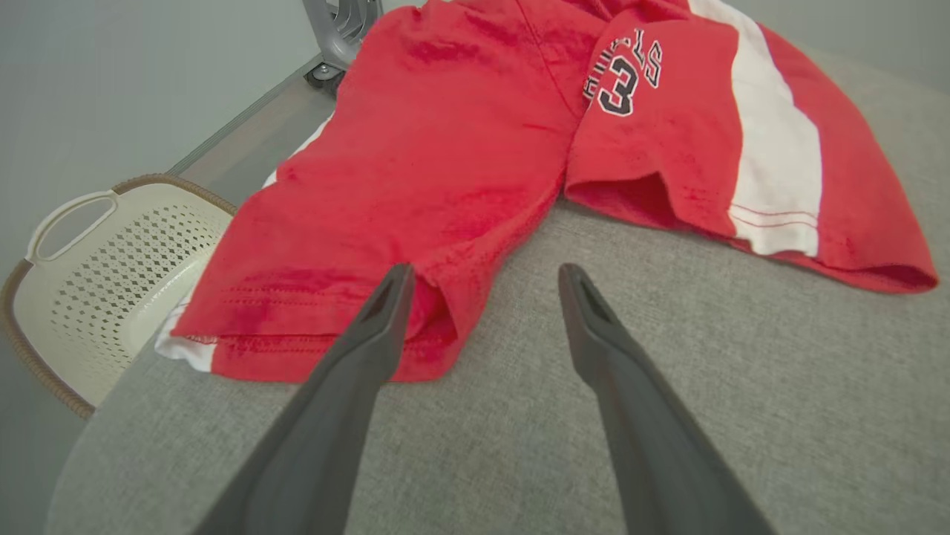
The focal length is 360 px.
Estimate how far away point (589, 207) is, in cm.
14.9
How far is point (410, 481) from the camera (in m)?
0.12
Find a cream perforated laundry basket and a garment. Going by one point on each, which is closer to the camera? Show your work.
Cream perforated laundry basket: at (103, 275), depth ≈ 47.5 cm
Garment: at (475, 163), depth ≈ 16.9 cm
Comparison: 16.9 < 47.5
Closer to the camera: garment
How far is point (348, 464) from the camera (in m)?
0.07
